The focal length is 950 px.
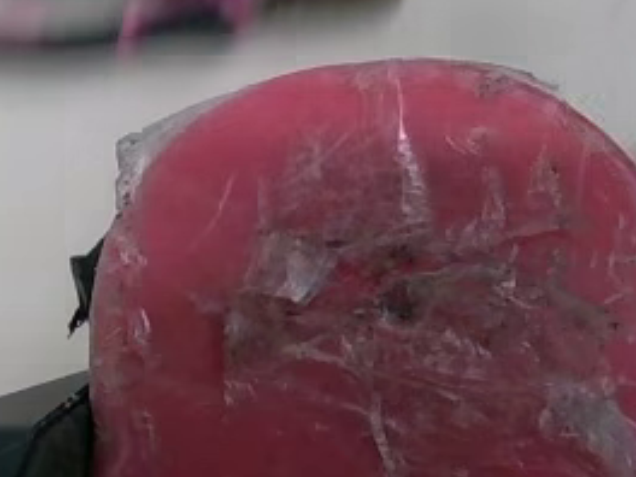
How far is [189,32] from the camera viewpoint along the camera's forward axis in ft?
1.113

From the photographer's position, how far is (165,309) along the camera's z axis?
0.088 m

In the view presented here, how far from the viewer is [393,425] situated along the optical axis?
3.34 inches

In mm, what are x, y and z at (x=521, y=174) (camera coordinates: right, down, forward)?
(19, -6, 91)

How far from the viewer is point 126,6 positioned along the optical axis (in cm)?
35.2

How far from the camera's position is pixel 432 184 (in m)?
0.090

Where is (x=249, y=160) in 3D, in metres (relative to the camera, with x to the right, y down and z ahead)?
(-0.007, -0.007, 0.092)

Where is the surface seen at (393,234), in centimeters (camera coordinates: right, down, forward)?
(0.7, 0.0, 8.9)

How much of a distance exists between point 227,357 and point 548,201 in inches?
1.33

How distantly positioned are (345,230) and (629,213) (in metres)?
0.027

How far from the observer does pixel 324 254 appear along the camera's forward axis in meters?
0.089

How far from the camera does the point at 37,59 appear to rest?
1.144ft

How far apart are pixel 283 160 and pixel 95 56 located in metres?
0.271

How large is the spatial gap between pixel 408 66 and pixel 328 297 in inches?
0.98

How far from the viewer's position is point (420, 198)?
90 mm

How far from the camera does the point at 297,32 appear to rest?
1.105ft

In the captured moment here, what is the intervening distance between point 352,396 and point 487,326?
14 millimetres
